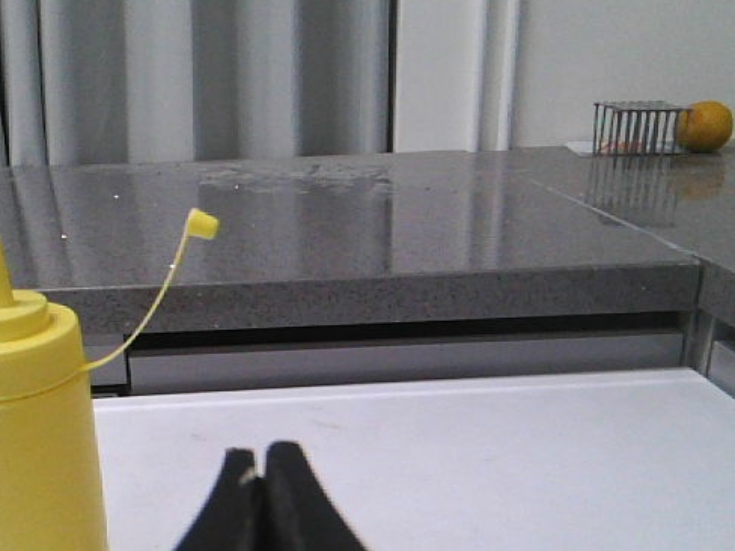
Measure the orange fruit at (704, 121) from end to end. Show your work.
Actual span: about 6.6 cm
Edge pixels: (704, 101), (704, 151)
Span in pixels = 151 - 101 = 50 px
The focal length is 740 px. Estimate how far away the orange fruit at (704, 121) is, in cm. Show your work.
Distance from the camera = focal length * actual span / span in pixels = 740 * 6.6 / 50 = 97.7 cm
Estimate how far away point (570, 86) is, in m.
1.136
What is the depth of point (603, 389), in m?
0.587
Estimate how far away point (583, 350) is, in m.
0.610
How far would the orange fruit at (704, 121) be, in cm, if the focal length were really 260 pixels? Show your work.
Distance from the camera = focal length * actual span / span in pixels = 260 * 6.6 / 50 = 34.3 cm
